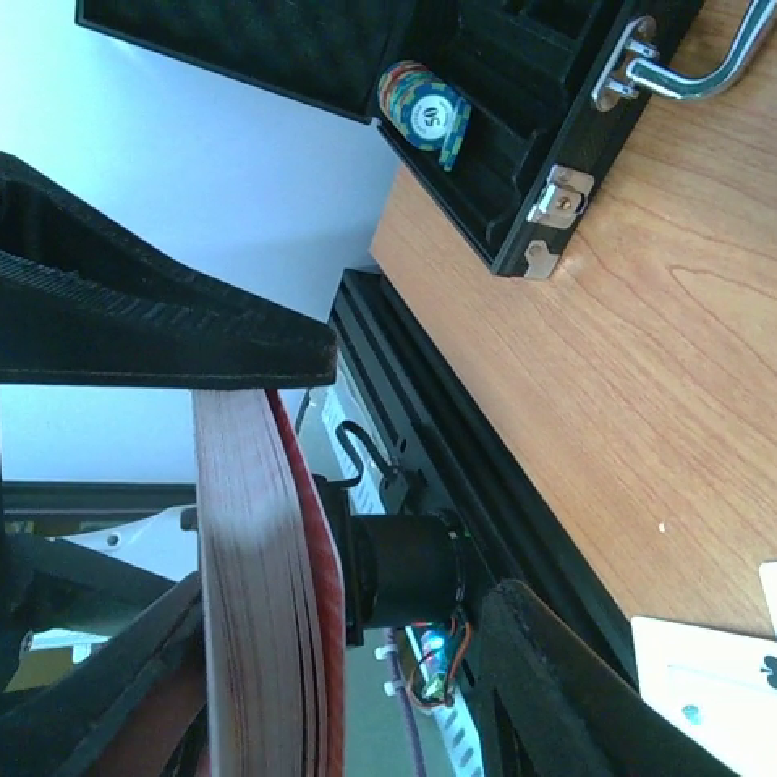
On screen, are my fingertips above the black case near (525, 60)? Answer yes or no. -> No.
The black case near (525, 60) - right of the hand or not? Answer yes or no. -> Yes.
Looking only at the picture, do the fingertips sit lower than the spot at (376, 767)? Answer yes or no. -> No.
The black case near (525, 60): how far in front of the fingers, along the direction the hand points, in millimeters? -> Approximately 308 mm.
